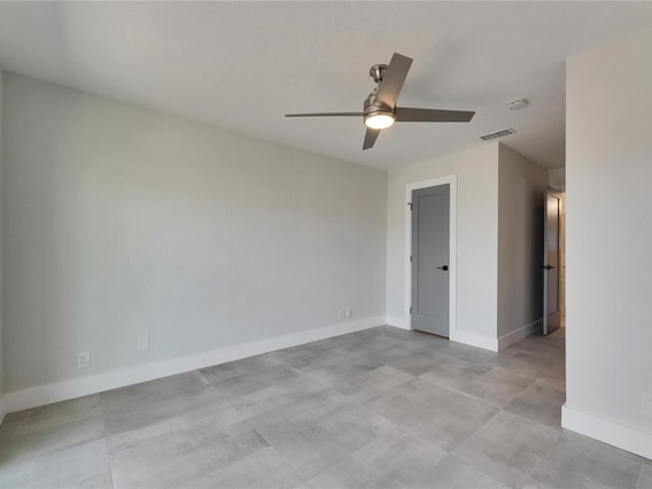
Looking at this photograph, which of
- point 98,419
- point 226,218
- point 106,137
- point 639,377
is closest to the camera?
point 639,377

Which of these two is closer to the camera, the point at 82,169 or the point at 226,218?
the point at 82,169

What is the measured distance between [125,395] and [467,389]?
9.56 ft

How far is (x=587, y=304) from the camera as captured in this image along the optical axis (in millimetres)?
2039

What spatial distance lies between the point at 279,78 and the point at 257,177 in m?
1.44

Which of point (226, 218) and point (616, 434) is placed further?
point (226, 218)

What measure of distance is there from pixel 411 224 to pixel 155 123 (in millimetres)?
3479

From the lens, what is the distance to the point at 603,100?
1.97 m

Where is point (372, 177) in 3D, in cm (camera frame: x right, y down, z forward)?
(74, -105, 495)

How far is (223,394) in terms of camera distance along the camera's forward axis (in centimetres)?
273

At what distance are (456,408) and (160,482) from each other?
2.02 meters

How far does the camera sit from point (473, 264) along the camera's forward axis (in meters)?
4.00

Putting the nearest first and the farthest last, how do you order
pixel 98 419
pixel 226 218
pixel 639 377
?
pixel 639 377, pixel 98 419, pixel 226 218

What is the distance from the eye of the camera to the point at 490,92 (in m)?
2.55

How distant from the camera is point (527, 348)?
3.83m

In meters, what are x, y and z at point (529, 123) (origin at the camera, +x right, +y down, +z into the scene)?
(2.05, -1.21, 3.11)

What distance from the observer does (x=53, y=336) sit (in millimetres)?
2603

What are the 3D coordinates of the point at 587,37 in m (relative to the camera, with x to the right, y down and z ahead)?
(1.59, -1.26, 1.88)

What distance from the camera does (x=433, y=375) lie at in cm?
305

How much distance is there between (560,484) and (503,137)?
10.6ft

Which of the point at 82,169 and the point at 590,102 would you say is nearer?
the point at 590,102

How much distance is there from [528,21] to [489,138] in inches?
77.2

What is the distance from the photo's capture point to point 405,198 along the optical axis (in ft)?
16.0
